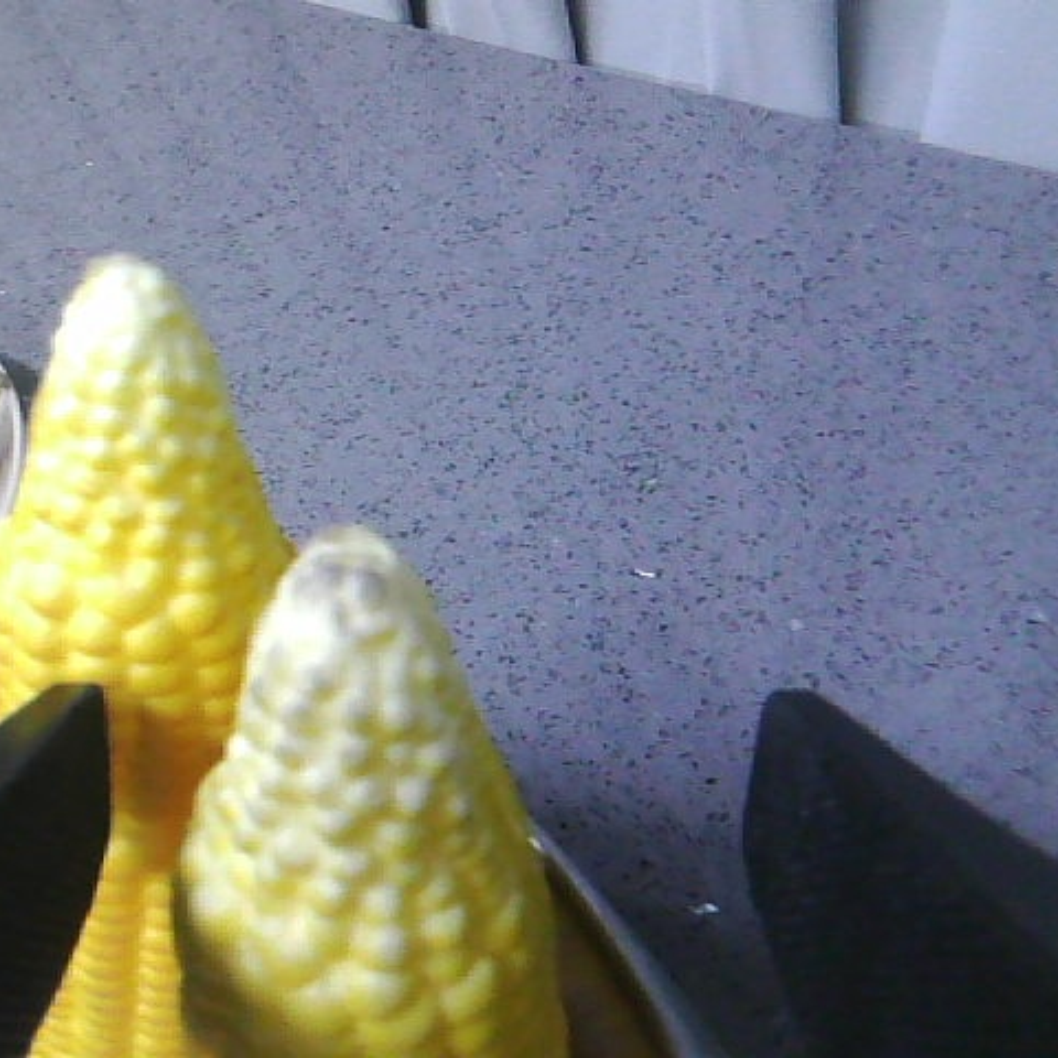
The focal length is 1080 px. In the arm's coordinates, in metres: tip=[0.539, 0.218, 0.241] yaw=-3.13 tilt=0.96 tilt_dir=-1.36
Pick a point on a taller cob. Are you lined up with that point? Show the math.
Taller cob: pixel (133, 508)
Going straight down, the gripper lands at: (435, 759)
Error right in the picture ≈ -0.024 m
Error up in the picture ≈ 0.019 m
Picture right, in the arm's axes = (cos(yaw), sin(yaw)) = (cos(-3.13), sin(-3.13)) = (-1.000, -0.012)
Picture up, in the arm's axes = (-sin(yaw), cos(yaw)) = (0.012, -1.000)
Move = error right × picture right + error up × picture up = -0.024 × (-1.000, -0.012) + 0.019 × (0.012, -1.000) = (0.024, -0.019) m
Goal = tip + move = (0.539, 0.218) + (0.024, -0.019) = (0.563, 0.199) m
Distance to move = √(0.024² + (-0.019)²) = 0.031 m
Lined up (within 0.02 m)? 0.031 ≥ 0.02, so no
